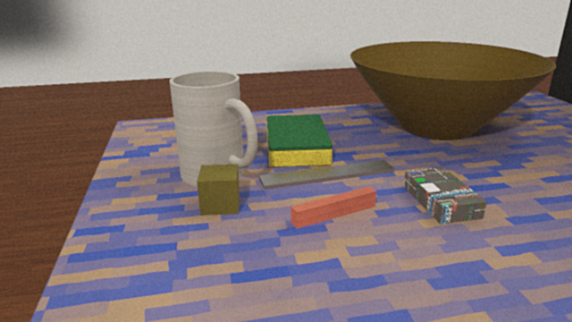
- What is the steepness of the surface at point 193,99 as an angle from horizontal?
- 90 degrees.
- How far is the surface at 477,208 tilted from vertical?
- 0 degrees.
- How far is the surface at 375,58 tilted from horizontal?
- 54 degrees.
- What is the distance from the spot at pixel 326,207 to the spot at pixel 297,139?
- 13.9 cm.
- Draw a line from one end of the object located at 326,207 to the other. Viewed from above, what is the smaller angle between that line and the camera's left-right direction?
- 26 degrees.
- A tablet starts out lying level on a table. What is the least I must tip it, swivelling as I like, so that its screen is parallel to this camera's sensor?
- 66 degrees.
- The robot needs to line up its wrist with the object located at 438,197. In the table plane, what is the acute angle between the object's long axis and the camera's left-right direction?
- 78 degrees.
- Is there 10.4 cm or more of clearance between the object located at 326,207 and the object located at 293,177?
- No.
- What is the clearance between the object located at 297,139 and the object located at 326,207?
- 8.9 cm.
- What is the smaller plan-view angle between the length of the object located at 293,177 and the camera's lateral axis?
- 15 degrees.
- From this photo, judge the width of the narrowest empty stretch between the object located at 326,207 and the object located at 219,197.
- 5.2 cm.
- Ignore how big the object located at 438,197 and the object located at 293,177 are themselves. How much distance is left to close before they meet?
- 3.6 cm.
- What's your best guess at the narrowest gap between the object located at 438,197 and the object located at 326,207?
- 4.4 cm.
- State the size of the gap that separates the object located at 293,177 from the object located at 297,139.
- 1.0 cm.
